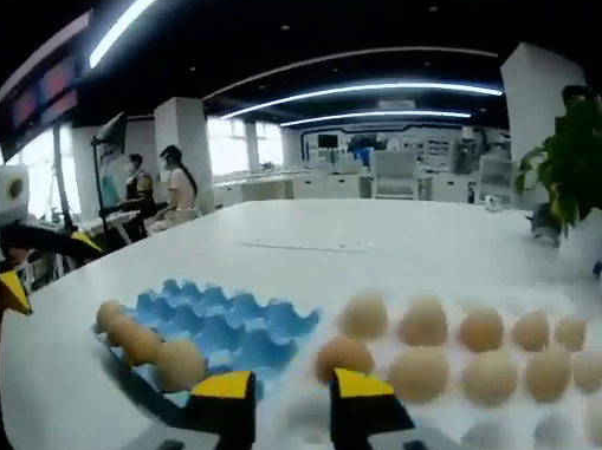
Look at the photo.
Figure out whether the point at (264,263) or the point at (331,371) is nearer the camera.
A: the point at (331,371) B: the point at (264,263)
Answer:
A
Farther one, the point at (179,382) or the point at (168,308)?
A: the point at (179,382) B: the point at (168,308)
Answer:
B
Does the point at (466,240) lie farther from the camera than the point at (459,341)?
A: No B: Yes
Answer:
B
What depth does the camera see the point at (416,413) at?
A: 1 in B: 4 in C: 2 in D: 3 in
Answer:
B
